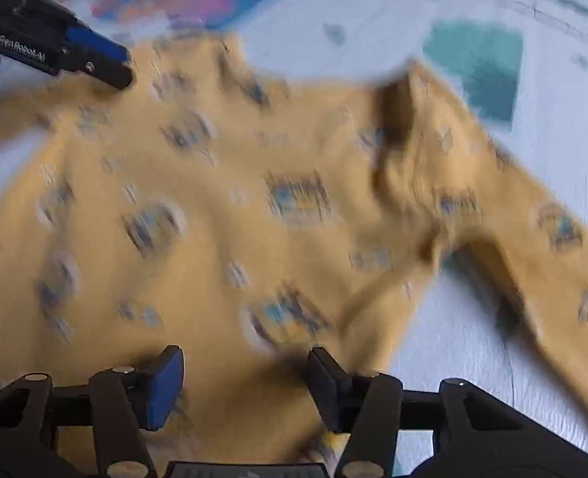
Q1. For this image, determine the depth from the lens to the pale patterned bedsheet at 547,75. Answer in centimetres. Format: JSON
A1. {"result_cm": 31.9}

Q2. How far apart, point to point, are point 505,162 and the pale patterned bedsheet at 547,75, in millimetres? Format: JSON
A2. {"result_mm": 182}

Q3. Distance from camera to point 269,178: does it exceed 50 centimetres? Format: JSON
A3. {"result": false}

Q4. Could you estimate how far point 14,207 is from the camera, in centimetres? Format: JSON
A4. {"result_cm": 22.4}

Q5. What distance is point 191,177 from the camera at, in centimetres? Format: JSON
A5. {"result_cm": 23.4}

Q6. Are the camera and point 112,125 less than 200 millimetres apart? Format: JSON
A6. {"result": false}

